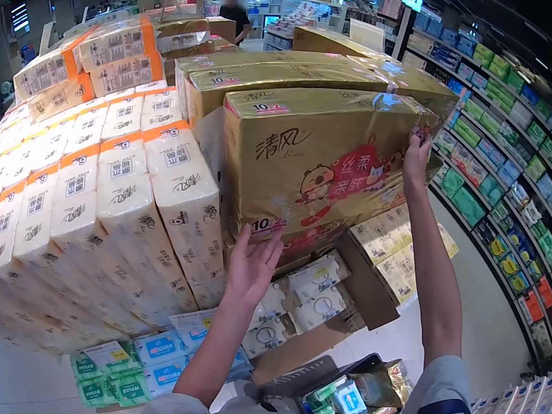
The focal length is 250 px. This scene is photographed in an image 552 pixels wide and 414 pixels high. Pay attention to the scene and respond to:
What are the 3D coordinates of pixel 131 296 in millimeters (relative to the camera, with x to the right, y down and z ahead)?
(-312, 192, 450)

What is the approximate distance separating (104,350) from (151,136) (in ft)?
2.243

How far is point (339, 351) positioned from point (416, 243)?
52.24 inches

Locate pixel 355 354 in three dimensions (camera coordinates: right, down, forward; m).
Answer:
(0.522, 0.927, 1.329)

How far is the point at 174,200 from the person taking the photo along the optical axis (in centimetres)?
31.8

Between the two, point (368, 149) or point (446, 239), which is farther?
point (446, 239)

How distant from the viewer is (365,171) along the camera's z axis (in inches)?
17.68

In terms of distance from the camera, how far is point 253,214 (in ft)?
1.376

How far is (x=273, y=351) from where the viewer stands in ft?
2.715

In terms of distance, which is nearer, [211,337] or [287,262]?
[211,337]

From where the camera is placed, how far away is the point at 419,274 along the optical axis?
0.356 metres

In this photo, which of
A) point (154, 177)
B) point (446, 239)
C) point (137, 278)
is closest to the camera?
point (154, 177)

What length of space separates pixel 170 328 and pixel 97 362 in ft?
1.023

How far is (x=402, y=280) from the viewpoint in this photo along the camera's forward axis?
672 millimetres

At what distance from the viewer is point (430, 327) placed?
29.6 cm

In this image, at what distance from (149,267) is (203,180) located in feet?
0.649

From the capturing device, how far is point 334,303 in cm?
80.3

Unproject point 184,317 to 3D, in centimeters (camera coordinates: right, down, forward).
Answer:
(-26.1, 31.7, 63.3)

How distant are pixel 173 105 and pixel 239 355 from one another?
2.470 ft

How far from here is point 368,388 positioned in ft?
2.836

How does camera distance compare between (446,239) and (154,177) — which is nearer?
(154,177)

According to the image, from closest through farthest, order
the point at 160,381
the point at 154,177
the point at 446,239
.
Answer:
the point at 154,177, the point at 160,381, the point at 446,239

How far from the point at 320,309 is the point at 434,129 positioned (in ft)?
2.498
